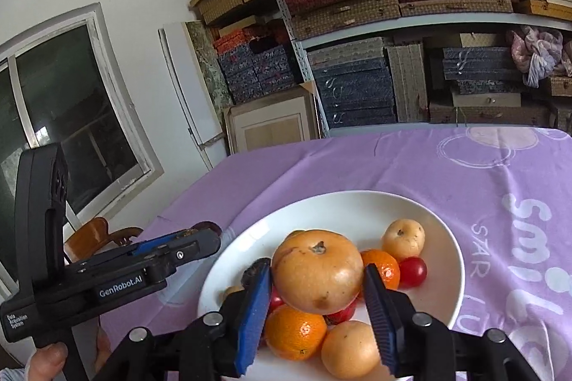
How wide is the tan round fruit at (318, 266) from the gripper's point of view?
about 4.3 cm
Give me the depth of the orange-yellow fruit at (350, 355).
about 15.5 cm
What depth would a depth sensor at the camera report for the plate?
about 31.1 cm
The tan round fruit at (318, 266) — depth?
about 11.2 cm
